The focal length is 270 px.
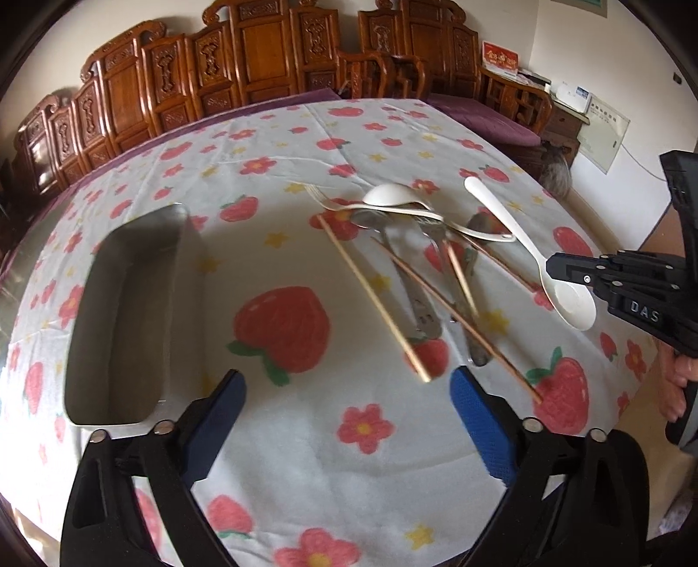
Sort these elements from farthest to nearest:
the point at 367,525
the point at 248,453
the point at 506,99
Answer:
the point at 506,99 → the point at 248,453 → the point at 367,525

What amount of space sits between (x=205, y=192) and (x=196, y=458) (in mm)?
350

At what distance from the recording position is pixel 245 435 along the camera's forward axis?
0.16m

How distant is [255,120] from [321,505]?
2.167 feet

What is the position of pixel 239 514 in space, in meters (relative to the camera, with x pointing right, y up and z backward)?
(-0.072, -0.145, -0.123)

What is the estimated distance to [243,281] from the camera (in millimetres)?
228

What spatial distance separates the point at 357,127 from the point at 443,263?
352mm

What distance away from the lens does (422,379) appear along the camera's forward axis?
181 mm

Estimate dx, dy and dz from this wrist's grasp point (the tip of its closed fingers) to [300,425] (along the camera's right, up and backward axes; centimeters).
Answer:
(-3.2, -5.1, -3.2)

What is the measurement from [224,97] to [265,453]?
4.347ft

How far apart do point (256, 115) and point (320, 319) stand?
56.7 centimetres

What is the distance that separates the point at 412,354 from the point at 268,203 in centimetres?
23.0

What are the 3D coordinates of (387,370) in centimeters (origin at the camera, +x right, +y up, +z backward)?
(2.8, -5.2, -18.5)

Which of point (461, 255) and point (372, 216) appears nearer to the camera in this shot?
point (461, 255)

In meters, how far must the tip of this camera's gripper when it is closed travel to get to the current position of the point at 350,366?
0.06

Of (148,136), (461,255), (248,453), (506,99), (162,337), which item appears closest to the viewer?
(248,453)

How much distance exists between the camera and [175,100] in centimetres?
77.5

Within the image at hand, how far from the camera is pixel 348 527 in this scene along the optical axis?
123 millimetres

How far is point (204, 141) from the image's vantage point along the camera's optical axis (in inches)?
17.05

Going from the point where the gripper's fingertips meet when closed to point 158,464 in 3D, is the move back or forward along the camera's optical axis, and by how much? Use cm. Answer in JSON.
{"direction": "back", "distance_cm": 8.2}

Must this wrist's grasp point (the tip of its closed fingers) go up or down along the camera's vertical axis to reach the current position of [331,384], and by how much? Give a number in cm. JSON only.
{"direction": "down", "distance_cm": 2.6}

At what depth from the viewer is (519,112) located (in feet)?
2.90

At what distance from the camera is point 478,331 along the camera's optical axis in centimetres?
19.7

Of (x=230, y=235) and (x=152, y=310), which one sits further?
(x=230, y=235)

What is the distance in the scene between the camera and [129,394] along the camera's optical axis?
0.16 meters

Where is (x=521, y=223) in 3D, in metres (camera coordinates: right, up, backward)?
(0.223, 0.095, -0.284)

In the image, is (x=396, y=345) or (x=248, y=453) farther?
(x=396, y=345)
